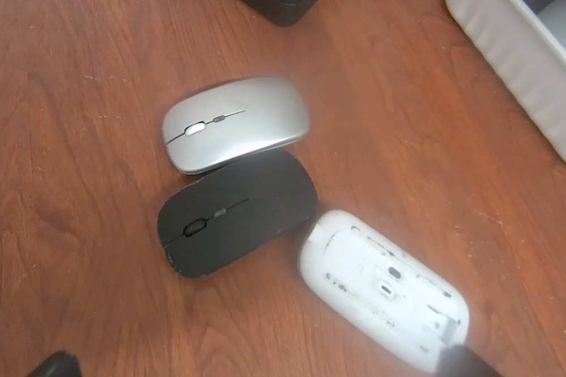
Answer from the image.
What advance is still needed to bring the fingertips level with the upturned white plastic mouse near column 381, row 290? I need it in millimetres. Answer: About 110 millimetres along the axis.
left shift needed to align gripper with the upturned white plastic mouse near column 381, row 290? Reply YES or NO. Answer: NO.
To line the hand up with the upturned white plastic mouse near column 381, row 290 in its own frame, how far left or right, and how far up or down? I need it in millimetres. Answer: It's 73 millimetres right and 94 millimetres down in the gripper's frame.
